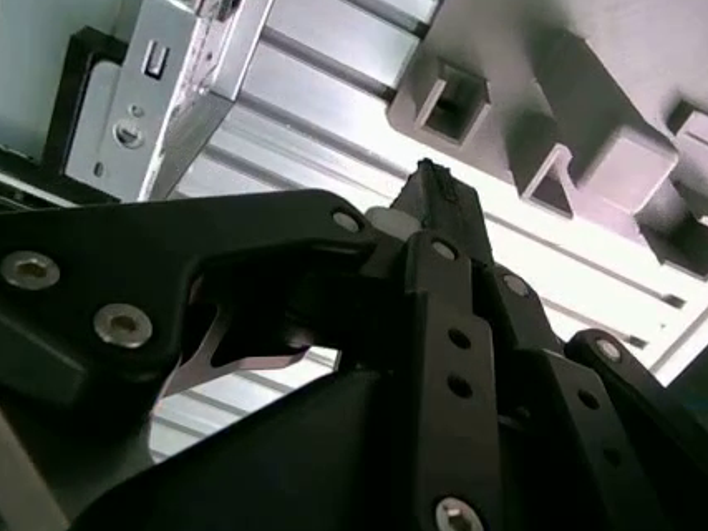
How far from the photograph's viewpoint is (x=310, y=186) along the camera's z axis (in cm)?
40.1

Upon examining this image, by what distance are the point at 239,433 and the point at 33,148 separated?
7.50 inches

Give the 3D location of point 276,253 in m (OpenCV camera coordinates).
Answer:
(-0.012, -0.002, 0.103)

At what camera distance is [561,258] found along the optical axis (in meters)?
0.415

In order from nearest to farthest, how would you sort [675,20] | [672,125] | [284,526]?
[284,526]
[675,20]
[672,125]

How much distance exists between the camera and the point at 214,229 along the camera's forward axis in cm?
9.9

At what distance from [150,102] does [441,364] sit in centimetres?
14.9

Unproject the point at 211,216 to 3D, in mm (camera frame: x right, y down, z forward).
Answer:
(-22, -8, 102)

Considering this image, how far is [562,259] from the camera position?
16.38 inches

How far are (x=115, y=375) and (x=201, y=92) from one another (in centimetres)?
29.7

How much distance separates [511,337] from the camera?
0.110 meters

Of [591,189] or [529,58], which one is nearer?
[591,189]

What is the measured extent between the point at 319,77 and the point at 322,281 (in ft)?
0.897

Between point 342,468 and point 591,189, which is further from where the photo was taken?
point 591,189

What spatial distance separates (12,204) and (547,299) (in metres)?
0.324

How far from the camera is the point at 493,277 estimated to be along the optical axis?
0.415 ft

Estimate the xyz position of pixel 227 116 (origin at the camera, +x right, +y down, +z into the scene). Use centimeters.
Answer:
(-7.2, -8.6, 38.2)

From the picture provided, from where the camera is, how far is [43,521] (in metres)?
0.070

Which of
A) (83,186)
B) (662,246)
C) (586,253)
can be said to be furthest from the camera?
(586,253)

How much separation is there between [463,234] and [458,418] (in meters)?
0.065

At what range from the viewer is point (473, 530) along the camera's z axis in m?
0.066

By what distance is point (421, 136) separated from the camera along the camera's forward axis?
37.1cm

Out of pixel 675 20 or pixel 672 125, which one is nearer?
pixel 675 20
